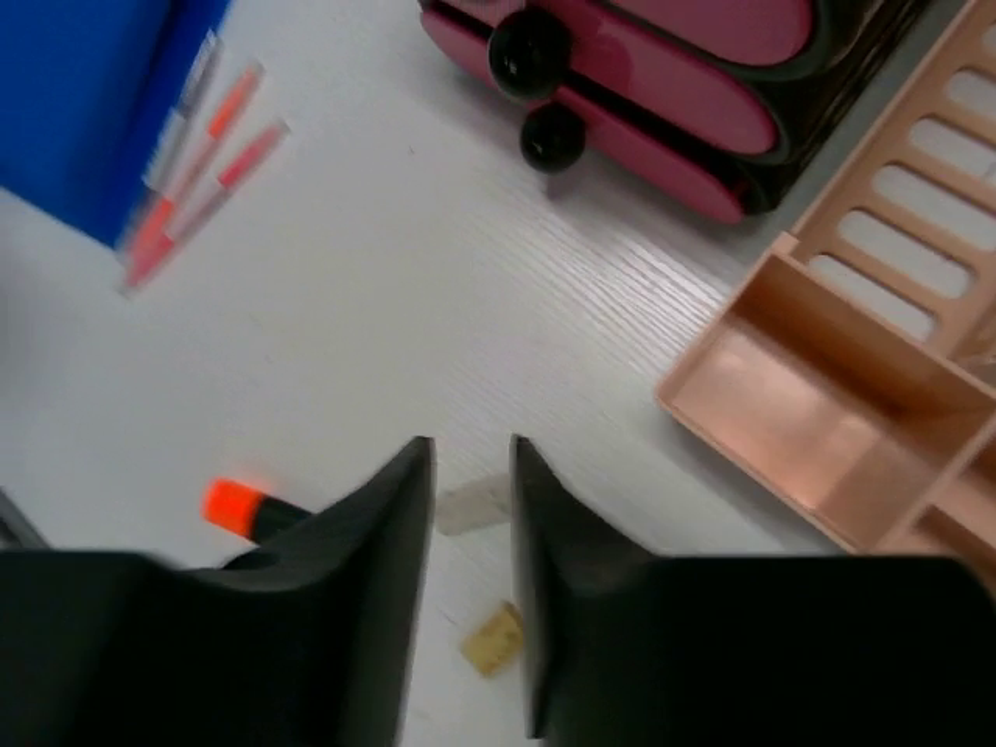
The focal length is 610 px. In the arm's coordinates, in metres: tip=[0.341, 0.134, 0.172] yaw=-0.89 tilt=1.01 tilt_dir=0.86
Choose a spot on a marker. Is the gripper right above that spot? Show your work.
Marker: pixel (147, 263)
Where the gripper would land: (571, 446)
Gap right in the picture ~ -0.270 m
Gap up in the picture ~ 0.111 m
Picture right, in the arm's axes = (cos(yaw), sin(yaw)) = (cos(-0.89), sin(-0.89)) = (0.629, -0.777)
Picture up, in the arm's axes = (-sin(yaw), cos(yaw)) = (0.777, 0.629)
Move = gap right * picture right + gap up * picture up = -0.270 * (0.629, -0.777) + 0.111 * (0.777, 0.629) = (-0.084, 0.280) m
Goal = tip + move = (0.341, 0.134) + (-0.084, 0.280) = (0.257, 0.414) m
Length of the move = sqrt((-0.084)**2 + 0.280**2) = 0.292 m
Lined up (within 0.02 m)? 0.292 >= 0.02, so no
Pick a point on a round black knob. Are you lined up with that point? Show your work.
Round black knob: pixel (531, 42)
Where the gripper would land: (571, 446)
Gap right in the picture ~ 0.003 m
Gap up in the picture ~ 0.138 m
Picture right, in the arm's axes = (cos(yaw), sin(yaw)) = (cos(-0.89), sin(-0.89)) = (0.629, -0.777)
Picture up, in the arm's axes = (-sin(yaw), cos(yaw)) = (0.777, 0.629)
Move = gap right * picture right + gap up * picture up = 0.003 * (0.629, -0.777) + 0.138 * (0.777, 0.629) = (0.109, 0.084) m
Goal = tip + move = (0.341, 0.134) + (0.109, 0.084) = (0.450, 0.218) m
Length of the move = sqrt(0.109**2 + 0.084**2) = 0.138 m
Lined up (within 0.02 m)? 0.138 >= 0.02, so no
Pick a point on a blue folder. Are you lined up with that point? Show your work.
Blue folder: pixel (95, 70)
Where the gripper would land: (571, 446)
Gap right in the picture ~ -0.301 m
Gap up in the picture ~ 0.234 m
Picture right, in the arm's axes = (cos(yaw), sin(yaw)) = (cos(-0.89), sin(-0.89)) = (0.629, -0.777)
Picture up, in the arm's axes = (-sin(yaw), cos(yaw)) = (0.777, 0.629)
Move = gap right * picture right + gap up * picture up = -0.301 * (0.629, -0.777) + 0.234 * (0.777, 0.629) = (-0.008, 0.381) m
Goal = tip + move = (0.341, 0.134) + (-0.008, 0.381) = (0.333, 0.515) m
Length of the move = sqrt((-0.008)**2 + 0.381**2) = 0.381 m
Lined up (within 0.02 m)? 0.381 >= 0.02, so no
